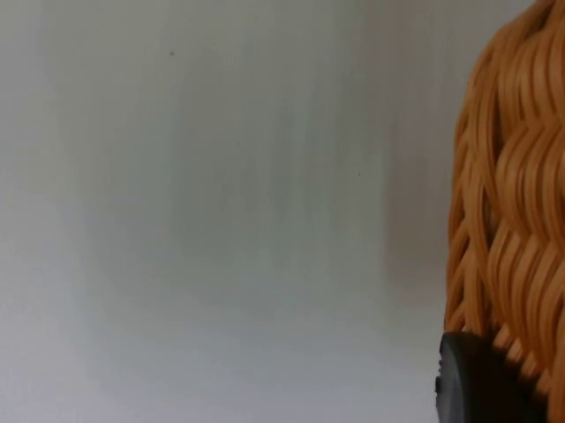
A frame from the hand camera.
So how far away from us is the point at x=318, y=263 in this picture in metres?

0.237 m

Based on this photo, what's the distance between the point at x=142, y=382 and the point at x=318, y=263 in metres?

0.087 m

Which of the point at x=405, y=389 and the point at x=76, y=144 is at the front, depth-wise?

The point at x=76, y=144

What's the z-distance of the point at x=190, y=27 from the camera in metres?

0.197 m

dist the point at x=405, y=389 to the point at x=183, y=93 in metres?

0.177 m

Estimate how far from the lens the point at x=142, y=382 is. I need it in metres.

0.214 m

